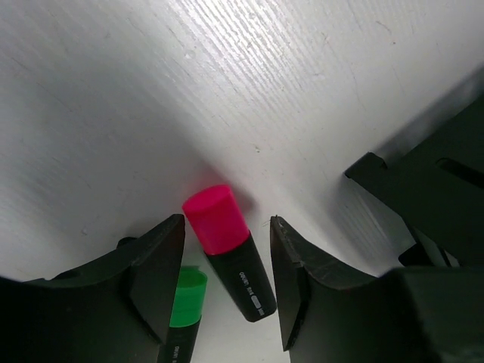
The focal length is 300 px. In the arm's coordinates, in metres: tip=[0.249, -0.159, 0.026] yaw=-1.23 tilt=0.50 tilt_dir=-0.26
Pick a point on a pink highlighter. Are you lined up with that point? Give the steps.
Pink highlighter: pixel (212, 211)
Spot straight below the gripper: (225, 217)
Offset right in the picture ≈ -0.007 m
Offset up in the picture ≈ 0.006 m
Picture right, in the arm's axes = (cos(yaw), sin(yaw)) = (cos(-1.23), sin(-1.23)) = (0.334, -0.942)
Picture up, in the arm's axes = (-sin(yaw), cos(yaw)) = (0.942, 0.334)
Move = offset right * picture right + offset up * picture up = -0.007 * (0.334, -0.942) + 0.006 * (0.942, 0.334) = (0.003, 0.009) m
Goal = tip + move = (0.249, -0.159) + (0.003, 0.009) = (0.252, -0.150) m
Length of the move = sqrt(0.003^2 + 0.009^2) = 0.009 m
Lined up (within 0.02 m)? 0.009 < 0.02, so yes
